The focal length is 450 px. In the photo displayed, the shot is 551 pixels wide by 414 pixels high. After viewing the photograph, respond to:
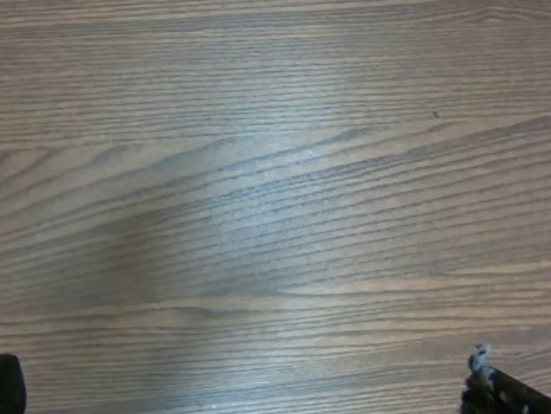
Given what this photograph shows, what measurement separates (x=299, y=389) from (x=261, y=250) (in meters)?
0.113

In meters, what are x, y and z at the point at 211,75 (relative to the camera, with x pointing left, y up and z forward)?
(0.049, 0.099, 0.344)

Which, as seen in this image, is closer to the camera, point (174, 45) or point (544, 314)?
point (174, 45)

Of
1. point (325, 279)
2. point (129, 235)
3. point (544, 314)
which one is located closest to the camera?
point (129, 235)

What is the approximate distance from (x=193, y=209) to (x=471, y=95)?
241 mm

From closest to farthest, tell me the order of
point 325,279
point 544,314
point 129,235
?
1. point 129,235
2. point 325,279
3. point 544,314

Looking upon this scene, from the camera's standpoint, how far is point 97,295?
1.072 feet

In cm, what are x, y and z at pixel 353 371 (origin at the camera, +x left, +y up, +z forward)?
(-6.1, -13.0, 35.6)

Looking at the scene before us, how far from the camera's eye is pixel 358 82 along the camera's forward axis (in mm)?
362

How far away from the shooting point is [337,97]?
359mm

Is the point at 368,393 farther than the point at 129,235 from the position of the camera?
Yes

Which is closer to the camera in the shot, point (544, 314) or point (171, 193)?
point (171, 193)

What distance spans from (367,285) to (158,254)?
164mm

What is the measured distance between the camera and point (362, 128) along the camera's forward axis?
36.1 centimetres

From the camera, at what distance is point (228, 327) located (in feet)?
1.121

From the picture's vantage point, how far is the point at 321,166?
356 mm

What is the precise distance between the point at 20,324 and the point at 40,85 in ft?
0.579

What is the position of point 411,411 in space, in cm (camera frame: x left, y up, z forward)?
(-11.0, -16.5, 36.3)

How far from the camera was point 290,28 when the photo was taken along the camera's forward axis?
1.162 feet

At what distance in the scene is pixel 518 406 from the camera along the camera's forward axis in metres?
0.079

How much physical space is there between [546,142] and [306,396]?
0.938 ft

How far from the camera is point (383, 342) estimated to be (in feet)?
1.183

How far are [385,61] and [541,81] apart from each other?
0.135m
